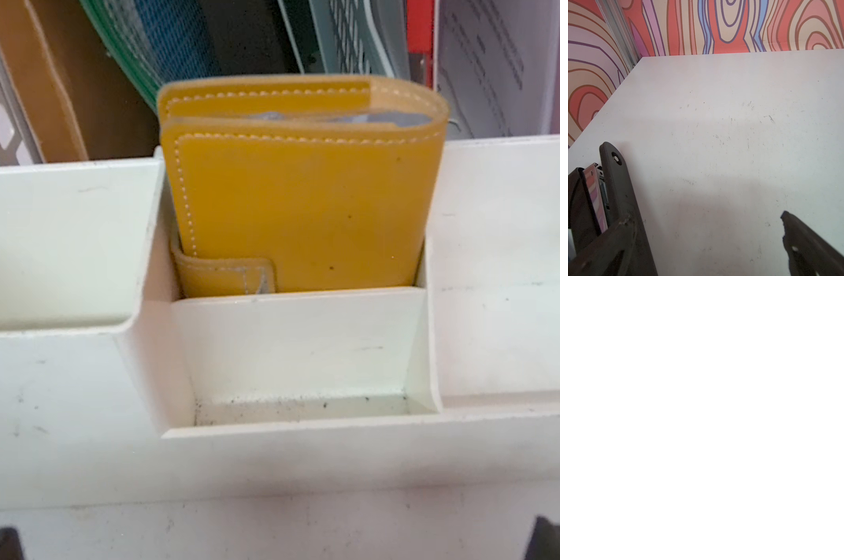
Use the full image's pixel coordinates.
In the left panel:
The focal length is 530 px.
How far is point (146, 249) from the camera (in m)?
0.14
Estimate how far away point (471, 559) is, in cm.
16.6
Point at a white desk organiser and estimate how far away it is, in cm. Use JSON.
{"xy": [44, 421], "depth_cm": 14.1}
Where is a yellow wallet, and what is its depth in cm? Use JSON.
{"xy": [302, 193], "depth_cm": 14.1}
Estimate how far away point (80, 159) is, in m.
0.17
